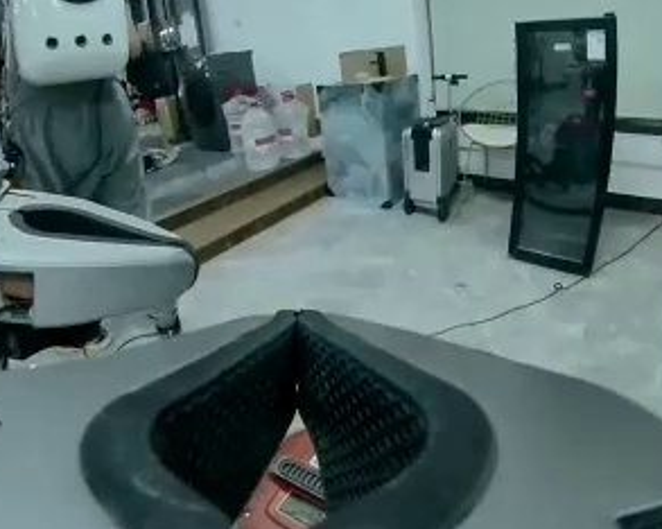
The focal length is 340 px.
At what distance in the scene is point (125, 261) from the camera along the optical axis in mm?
127

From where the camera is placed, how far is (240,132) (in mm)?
2493

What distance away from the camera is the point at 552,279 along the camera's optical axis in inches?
58.27

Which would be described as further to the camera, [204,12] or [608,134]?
[204,12]

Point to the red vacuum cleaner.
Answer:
(281, 512)

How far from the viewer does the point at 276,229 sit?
216.4 centimetres

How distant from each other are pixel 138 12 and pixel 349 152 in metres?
5.92

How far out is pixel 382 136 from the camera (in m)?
2.00

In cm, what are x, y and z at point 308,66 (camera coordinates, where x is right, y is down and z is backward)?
(-18.2, -174.5, -267.5)

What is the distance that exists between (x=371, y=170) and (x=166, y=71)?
164.16 inches

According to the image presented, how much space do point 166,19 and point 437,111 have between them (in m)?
4.84

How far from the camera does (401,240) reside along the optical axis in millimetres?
1920

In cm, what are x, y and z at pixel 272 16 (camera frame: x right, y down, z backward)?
(-53.9, -231.1, -260.0)

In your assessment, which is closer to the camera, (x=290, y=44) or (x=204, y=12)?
(x=290, y=44)

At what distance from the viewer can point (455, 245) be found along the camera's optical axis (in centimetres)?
181.4

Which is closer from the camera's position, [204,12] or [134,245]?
[134,245]

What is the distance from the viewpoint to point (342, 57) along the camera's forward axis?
93.18 inches

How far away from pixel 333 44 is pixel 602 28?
2096mm

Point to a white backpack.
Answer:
(64, 28)
